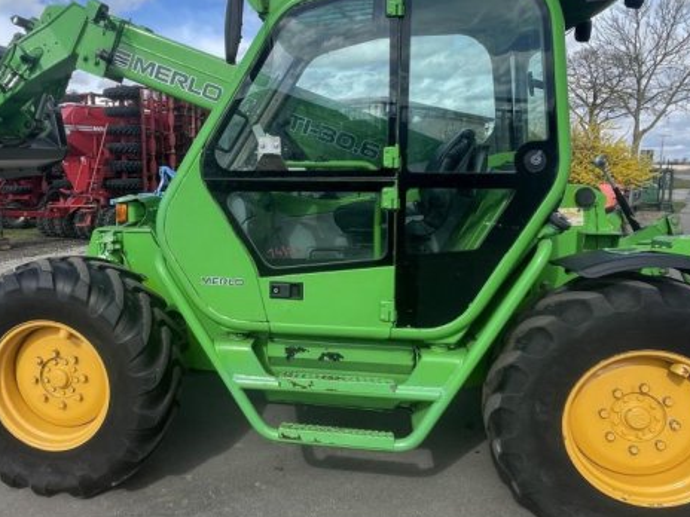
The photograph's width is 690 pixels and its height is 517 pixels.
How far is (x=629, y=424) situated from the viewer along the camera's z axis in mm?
2903

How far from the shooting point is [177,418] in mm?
3938

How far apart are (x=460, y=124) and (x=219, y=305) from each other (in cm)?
143

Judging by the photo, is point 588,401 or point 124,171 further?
point 124,171

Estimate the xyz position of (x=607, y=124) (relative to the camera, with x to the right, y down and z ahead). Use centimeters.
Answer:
(720, -378, 1883)

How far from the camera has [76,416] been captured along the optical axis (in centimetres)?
309

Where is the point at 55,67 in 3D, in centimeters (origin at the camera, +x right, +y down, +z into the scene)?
(-179, -119, 374)

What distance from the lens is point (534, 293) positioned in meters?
3.15

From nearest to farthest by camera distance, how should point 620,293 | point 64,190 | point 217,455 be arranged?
1. point 620,293
2. point 217,455
3. point 64,190

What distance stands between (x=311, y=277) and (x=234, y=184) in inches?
22.3

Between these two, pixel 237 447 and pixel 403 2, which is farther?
pixel 237 447

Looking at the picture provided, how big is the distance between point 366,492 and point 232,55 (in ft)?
7.12

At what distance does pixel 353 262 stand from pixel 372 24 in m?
1.09

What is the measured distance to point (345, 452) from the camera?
3549 millimetres

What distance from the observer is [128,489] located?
3099 mm

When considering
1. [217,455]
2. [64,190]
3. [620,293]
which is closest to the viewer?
[620,293]

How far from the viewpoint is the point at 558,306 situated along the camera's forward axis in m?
2.81

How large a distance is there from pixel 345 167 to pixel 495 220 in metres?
0.70

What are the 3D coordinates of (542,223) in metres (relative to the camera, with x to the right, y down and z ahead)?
(0.83, -0.16, 2.90)

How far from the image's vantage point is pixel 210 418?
394 cm

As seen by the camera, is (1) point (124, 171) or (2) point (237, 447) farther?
(1) point (124, 171)

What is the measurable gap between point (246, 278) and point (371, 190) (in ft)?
2.37

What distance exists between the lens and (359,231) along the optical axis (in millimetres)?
3021
